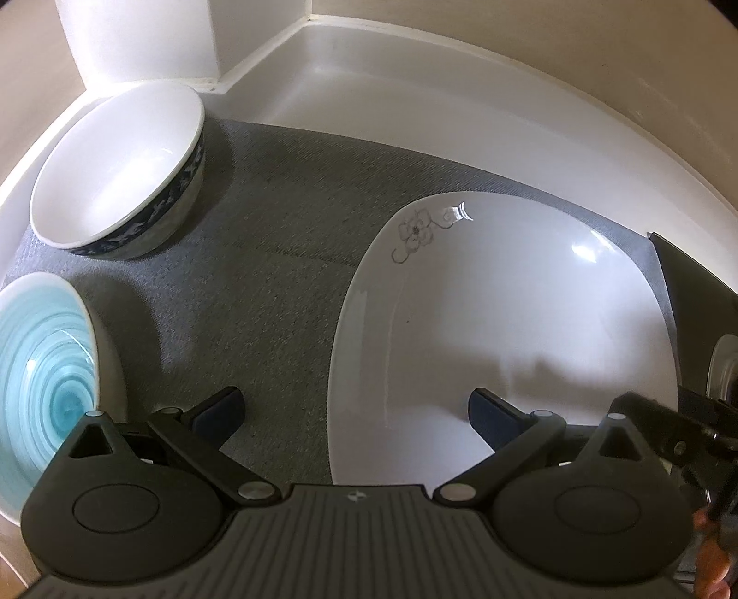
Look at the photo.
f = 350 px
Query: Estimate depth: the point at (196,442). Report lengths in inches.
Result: 3.0
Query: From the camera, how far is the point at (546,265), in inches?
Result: 6.7
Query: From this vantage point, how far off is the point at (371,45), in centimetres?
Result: 23.3
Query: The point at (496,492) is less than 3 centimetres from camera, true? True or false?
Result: False.
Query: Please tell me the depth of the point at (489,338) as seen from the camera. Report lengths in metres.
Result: 0.162
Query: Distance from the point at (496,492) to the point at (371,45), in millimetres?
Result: 320
